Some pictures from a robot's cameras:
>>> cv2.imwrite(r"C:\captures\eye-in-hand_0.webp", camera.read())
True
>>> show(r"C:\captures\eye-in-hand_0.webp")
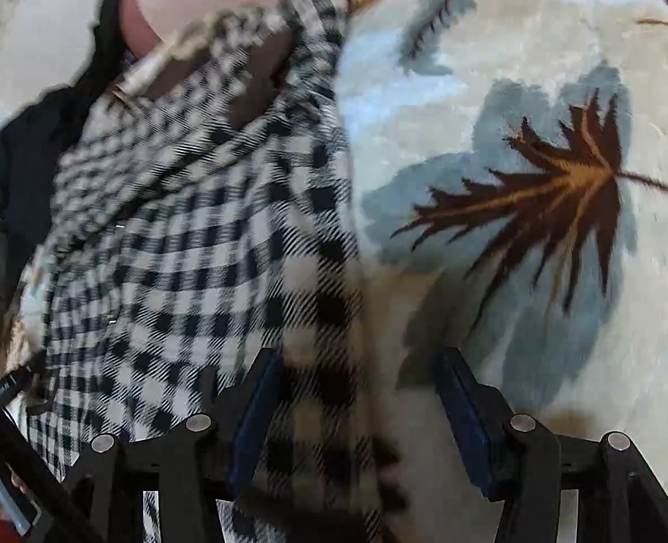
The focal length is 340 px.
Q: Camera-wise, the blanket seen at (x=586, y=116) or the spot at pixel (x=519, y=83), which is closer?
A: the blanket seen at (x=586, y=116)
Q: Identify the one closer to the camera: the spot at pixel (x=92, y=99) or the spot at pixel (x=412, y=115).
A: the spot at pixel (x=412, y=115)
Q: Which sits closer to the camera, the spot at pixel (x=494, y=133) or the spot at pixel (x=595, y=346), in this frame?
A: the spot at pixel (x=595, y=346)
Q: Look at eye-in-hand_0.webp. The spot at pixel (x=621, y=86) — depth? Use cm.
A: 10.6 cm
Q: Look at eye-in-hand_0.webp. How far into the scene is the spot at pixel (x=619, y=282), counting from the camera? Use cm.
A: 9.1 cm
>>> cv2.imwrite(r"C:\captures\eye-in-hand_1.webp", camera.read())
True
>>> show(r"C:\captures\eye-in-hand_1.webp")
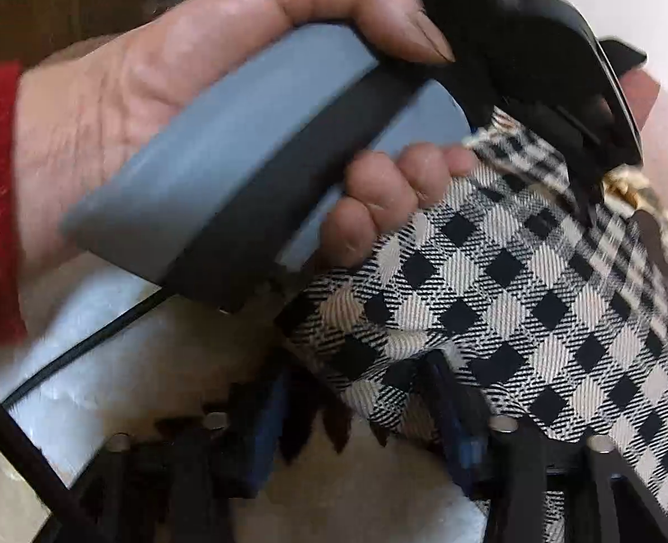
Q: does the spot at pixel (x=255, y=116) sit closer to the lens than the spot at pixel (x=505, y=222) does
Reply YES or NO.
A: YES
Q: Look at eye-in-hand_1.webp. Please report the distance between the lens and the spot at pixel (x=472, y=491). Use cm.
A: 6.0 cm
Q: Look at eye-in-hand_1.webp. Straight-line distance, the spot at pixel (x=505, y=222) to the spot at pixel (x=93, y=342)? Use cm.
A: 16.9 cm
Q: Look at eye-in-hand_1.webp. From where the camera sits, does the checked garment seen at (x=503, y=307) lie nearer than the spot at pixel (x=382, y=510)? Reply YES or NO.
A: NO
